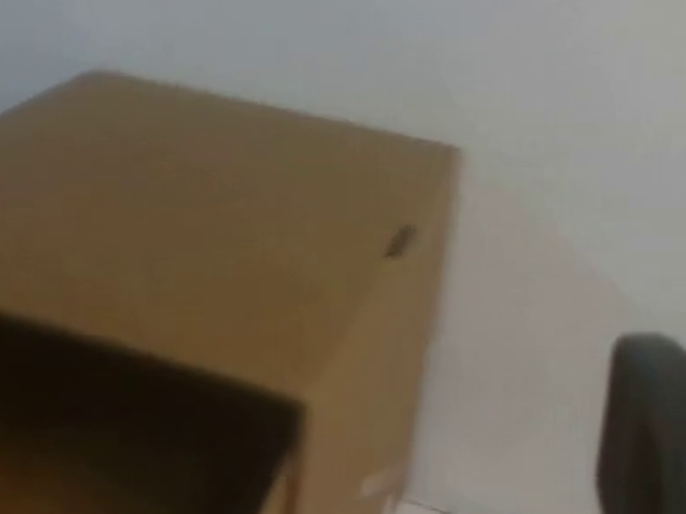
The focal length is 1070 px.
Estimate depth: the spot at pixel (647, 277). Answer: Approximately 68.3 cm.
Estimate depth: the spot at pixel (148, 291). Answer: Approximately 49.2 cm.
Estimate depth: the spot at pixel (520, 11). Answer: Approximately 63.5 cm.
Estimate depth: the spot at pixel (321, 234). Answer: Approximately 57.1 cm.
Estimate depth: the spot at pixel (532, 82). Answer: Approximately 65.3 cm.
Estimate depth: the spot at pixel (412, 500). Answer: Approximately 81.8 cm.
